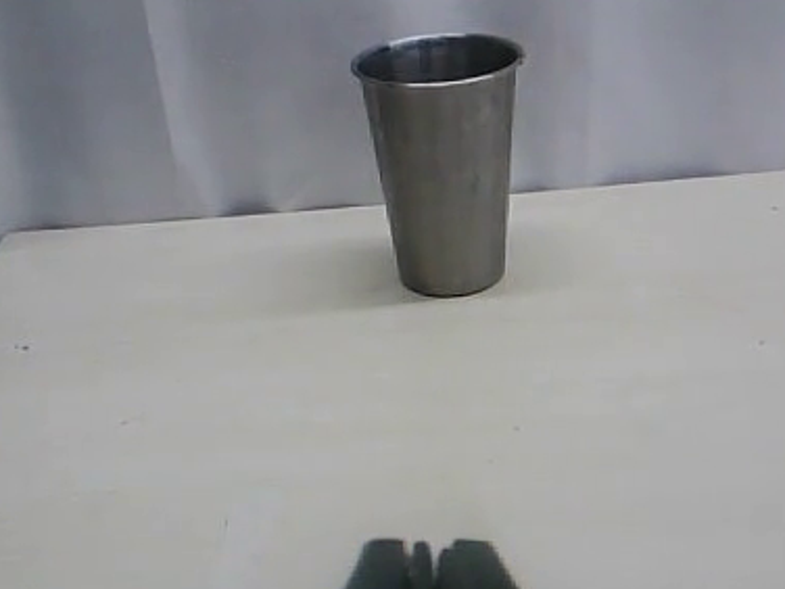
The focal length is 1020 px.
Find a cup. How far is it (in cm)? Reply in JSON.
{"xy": [443, 159], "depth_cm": 52.4}
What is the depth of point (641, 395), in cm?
47.7
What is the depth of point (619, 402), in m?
0.474
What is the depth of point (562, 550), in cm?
39.3
